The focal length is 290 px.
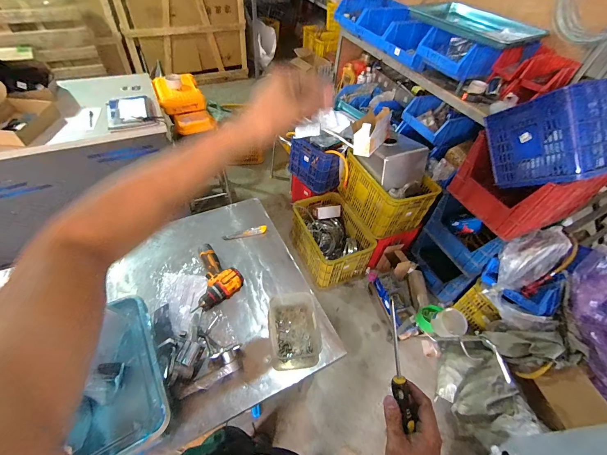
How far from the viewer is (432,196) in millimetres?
1640

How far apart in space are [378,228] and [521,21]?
53.09 inches

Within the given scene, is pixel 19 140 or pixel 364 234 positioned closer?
pixel 19 140

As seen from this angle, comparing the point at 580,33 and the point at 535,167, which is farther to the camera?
the point at 580,33

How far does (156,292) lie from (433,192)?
4.847 ft

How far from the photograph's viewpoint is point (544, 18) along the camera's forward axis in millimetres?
1454

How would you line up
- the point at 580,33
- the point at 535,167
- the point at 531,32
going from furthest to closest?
the point at 531,32 → the point at 580,33 → the point at 535,167

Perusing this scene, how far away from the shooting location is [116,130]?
1.331 m

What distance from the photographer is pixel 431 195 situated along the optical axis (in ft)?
5.360

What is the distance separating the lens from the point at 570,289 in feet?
4.094

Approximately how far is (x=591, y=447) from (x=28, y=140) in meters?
2.498

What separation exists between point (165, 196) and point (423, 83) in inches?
71.74

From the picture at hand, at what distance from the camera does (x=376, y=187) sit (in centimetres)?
161.9

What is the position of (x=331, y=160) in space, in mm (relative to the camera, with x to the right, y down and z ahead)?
(177, -421, 1799)

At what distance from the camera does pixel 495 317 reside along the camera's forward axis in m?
1.496

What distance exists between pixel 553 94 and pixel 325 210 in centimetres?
125.0

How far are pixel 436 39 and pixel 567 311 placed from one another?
58.37 inches

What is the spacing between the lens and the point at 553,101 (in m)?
1.036

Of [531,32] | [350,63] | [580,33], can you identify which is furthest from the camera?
[350,63]

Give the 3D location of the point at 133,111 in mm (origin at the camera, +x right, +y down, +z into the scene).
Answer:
(-869, -593, 1459)

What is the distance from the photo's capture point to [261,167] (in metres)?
2.413

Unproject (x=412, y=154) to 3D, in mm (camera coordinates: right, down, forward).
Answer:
(593, -397, 1551)

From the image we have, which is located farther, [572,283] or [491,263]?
[491,263]
